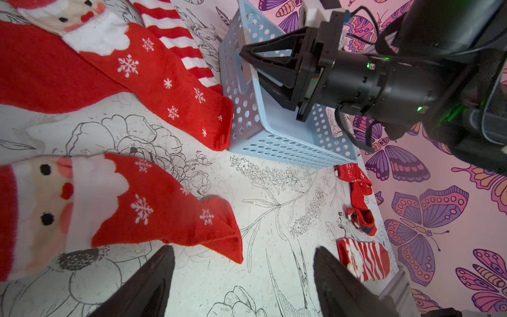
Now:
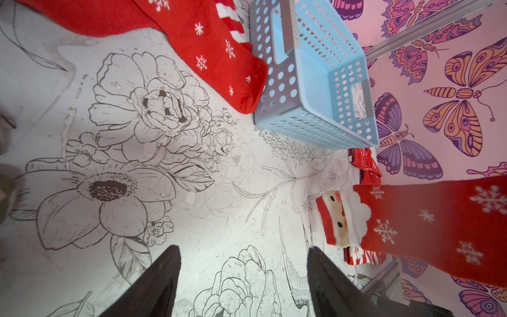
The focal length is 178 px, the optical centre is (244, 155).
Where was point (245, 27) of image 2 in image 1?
[214, 71]
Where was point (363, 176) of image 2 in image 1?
[352, 188]
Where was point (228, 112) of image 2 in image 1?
[202, 154]
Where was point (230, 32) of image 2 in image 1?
[199, 80]
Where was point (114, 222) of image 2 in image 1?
[86, 290]
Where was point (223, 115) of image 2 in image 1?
[197, 158]
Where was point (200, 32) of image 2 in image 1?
[169, 86]
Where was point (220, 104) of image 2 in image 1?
[193, 148]
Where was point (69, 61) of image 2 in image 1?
[37, 139]
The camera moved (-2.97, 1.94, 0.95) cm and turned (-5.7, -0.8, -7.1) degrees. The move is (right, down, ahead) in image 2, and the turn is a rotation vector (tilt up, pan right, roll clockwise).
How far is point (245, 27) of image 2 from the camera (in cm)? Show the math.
In image 1: (214, 71)
Lens distortion: small, but non-square pixels can throw off triangulation
Depth by eye ≈ 27.3 cm
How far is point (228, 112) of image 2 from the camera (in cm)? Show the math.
In image 1: (202, 154)
Lens distortion: small
Without the rotation = (202, 154) rotated by (5.7, 0.8, 7.1) degrees = (206, 131)
Parallax in x = 206 − 228 = -22 px
Pixels from centre = 206 − 244 = -38 px
Depth = (focal length × move right − pixels from centre × move ahead) ÷ parallax = (178 × (-2.97) − (-38) × 0.95) ÷ (-22) = (-528.66 − (-36.1)) ÷ (-22) = -492.56 ÷ (-22) = 22.4 cm
